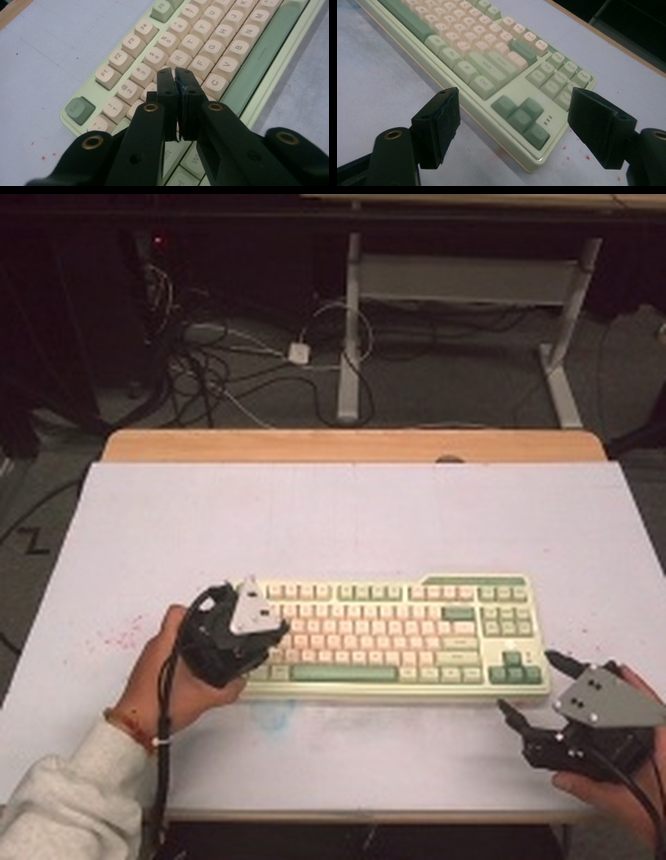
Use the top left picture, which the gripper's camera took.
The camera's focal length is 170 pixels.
Input: 0.0083 meters wide hole, the green corner key at (79,109) pass or not
(Y/N)
Output: N.
